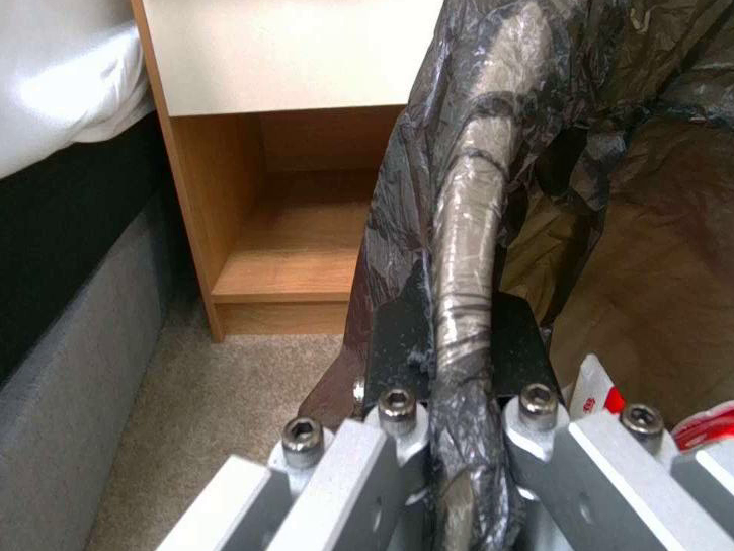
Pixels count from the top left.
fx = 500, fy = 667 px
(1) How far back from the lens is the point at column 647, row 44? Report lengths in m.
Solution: From the viewpoint of this photo, the point at column 647, row 44 is 0.140 meters away.
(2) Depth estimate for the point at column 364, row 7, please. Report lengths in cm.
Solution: The point at column 364, row 7 lies at roughly 54.3 centimeters from the camera.
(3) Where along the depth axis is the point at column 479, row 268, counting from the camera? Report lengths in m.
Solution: The point at column 479, row 268 sits 0.106 meters from the camera.
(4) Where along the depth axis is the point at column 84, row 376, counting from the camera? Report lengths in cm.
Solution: The z-distance from the camera to the point at column 84, row 376 is 57.0 centimeters.
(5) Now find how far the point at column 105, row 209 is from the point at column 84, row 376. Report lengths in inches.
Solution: Measured point to point, the point at column 84, row 376 and the point at column 105, row 209 are 5.6 inches apart.
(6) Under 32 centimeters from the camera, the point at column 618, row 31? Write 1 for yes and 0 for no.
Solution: 1
